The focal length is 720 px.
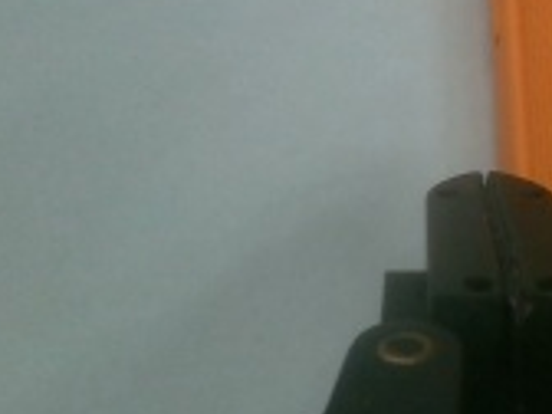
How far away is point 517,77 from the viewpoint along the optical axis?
124 mm

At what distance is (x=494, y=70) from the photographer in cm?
13.1

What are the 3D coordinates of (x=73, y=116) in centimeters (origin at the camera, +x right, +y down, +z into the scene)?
(-3.4, -1.6, 13.3)

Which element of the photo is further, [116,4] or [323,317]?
[116,4]

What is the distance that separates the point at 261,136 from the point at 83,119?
0.100 ft

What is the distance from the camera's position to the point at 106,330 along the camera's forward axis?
4.75 inches

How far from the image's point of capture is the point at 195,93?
5.25 inches

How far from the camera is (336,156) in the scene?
12.8 cm

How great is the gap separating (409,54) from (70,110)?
0.062 meters

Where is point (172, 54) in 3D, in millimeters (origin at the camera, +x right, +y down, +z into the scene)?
(-18, -28, 136)

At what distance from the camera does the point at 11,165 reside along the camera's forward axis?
130mm

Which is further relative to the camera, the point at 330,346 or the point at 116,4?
the point at 116,4

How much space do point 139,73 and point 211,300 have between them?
0.044 m

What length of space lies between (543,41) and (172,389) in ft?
0.299

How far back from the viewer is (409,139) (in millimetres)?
129

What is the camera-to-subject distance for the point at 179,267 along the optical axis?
0.123 metres

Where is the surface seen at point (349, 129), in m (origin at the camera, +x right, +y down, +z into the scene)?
(0.014, -0.014, 0.130)

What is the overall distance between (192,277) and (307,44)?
48 mm

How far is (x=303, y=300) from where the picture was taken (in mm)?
120

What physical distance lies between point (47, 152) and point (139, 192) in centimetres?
1.7
